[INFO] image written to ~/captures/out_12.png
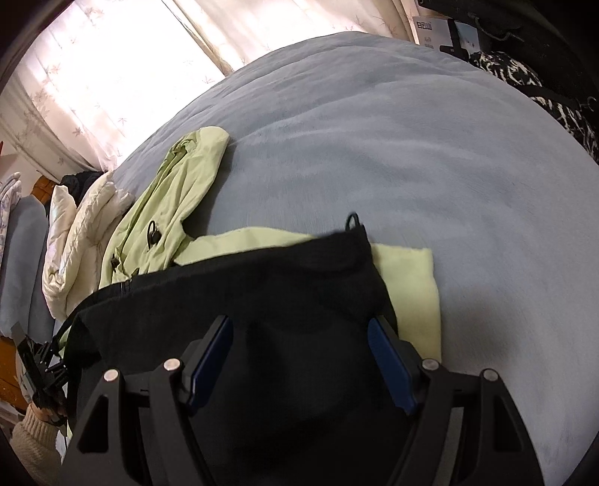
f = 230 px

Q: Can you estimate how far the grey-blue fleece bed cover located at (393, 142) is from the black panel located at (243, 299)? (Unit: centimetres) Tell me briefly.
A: About 18.1 cm apart.
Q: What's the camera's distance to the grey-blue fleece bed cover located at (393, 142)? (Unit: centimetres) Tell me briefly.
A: About 17.6 cm from the camera.
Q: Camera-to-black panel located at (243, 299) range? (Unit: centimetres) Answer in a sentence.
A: That's 14.6 cm.
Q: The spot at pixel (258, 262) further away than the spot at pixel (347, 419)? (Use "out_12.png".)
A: yep
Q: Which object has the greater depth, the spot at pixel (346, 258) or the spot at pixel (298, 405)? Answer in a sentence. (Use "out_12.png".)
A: The more distant is the spot at pixel (346, 258).
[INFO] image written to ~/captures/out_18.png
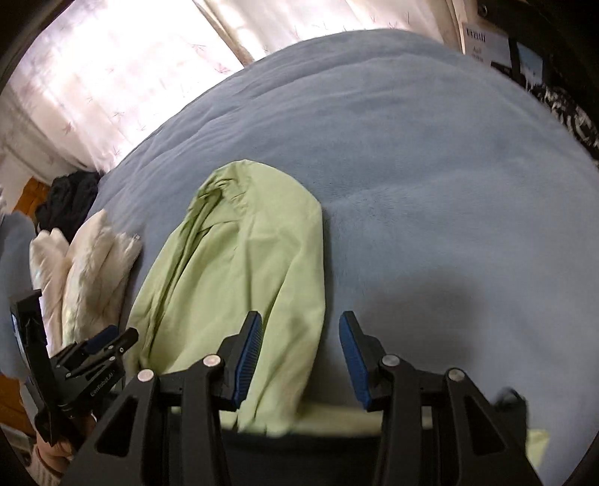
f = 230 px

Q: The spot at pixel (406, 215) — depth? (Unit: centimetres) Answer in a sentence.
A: It's 17.9 cm away.
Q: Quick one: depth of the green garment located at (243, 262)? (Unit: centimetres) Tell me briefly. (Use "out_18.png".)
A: Close to 19.2 cm.
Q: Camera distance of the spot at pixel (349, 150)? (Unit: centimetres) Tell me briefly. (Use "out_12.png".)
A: Maybe 19.3 cm.
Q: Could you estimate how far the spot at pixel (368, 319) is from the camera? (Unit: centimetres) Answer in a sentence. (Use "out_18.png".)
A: I'd say 15.8 cm.
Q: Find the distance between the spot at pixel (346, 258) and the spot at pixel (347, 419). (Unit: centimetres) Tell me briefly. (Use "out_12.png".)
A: roughly 9.0 cm
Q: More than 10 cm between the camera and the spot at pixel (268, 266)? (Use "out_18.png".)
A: yep
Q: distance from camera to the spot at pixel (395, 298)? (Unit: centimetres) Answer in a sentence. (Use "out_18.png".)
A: I'd say 15.7 cm.
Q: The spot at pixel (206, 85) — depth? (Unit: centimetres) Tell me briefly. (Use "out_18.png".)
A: Somewhere near 67.0 cm.
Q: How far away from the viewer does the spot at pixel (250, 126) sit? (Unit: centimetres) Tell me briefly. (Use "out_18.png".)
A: Roughly 33.6 cm.
